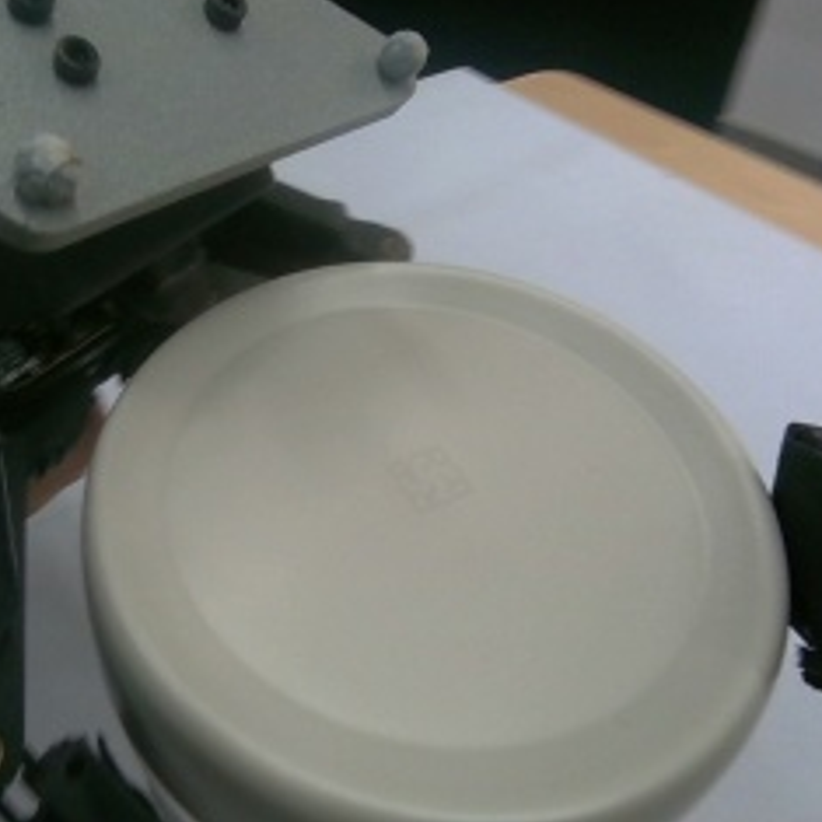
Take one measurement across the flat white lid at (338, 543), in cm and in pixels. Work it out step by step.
Actual span ≈ 6.9 cm
Edges: (85, 543), (778, 543)
Span in the image = 778 - 85 = 693 px
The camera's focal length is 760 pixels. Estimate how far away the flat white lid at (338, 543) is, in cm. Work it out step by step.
Depth = focal length * actual span / span in the image = 760 * 6.9 / 693 = 7.6 cm
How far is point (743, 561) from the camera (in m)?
0.07
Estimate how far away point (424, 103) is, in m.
0.53
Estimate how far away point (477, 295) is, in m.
0.10
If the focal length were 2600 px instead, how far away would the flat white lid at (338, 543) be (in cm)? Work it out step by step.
Depth = focal length * actual span / span in the image = 2600 * 6.9 / 693 = 25.9 cm
